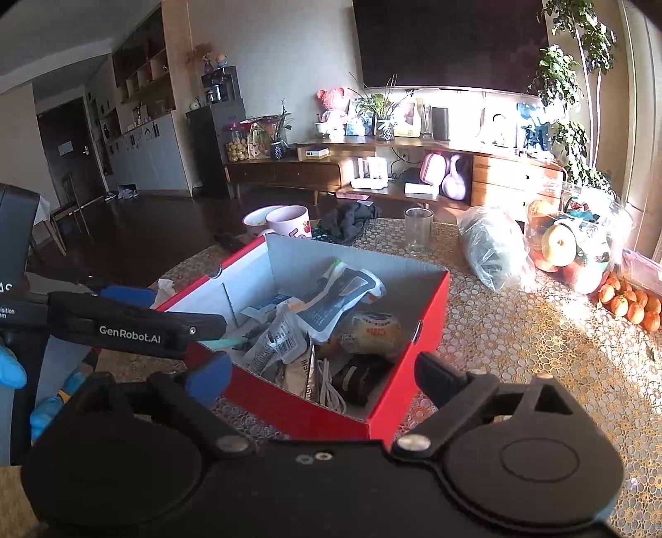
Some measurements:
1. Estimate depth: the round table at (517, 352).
0.340 meters
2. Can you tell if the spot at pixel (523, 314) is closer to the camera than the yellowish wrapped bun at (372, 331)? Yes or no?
no
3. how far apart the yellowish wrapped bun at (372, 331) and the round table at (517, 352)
0.203 meters
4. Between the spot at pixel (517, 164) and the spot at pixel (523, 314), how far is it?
1.271 meters
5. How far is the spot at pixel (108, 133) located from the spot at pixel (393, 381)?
5.443 meters
